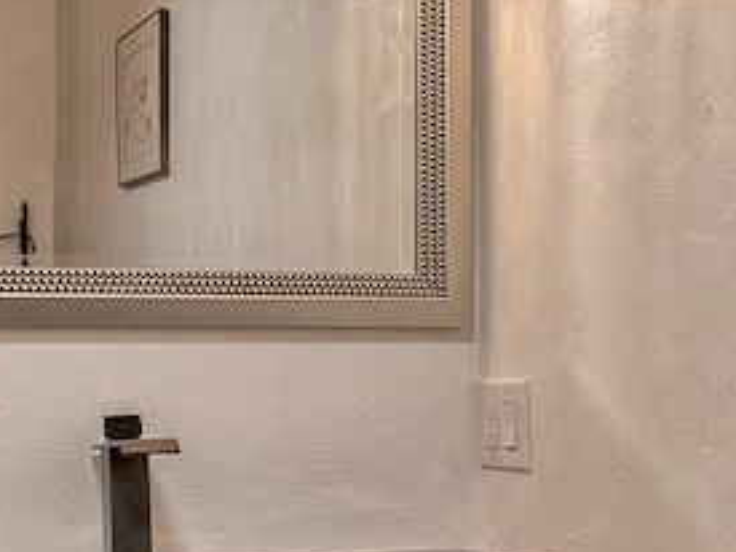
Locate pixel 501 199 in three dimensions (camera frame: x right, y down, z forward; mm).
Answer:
(183, -103, 1785)

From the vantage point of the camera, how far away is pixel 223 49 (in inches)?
67.3

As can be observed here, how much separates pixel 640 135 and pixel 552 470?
0.45 meters

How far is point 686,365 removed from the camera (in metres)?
1.39

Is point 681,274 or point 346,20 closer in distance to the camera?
point 681,274

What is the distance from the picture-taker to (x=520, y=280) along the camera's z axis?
68.3 inches

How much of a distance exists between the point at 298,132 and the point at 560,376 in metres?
0.47

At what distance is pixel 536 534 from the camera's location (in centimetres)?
168

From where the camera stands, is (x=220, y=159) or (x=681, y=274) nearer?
(x=681, y=274)

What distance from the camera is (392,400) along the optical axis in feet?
5.80

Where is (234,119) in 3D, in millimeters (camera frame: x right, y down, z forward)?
(-172, -201, 1720)

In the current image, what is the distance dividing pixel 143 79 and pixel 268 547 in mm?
613

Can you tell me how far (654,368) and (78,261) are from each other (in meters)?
0.70

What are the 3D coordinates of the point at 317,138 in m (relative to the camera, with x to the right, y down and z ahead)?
(-0.07, -0.18, 1.76)

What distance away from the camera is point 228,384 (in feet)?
5.54

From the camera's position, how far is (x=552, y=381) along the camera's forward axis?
5.42ft

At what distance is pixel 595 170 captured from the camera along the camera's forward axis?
1.57 metres

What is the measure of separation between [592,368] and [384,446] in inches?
13.3

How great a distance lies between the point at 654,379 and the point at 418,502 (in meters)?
0.46

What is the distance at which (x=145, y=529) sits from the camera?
1585mm
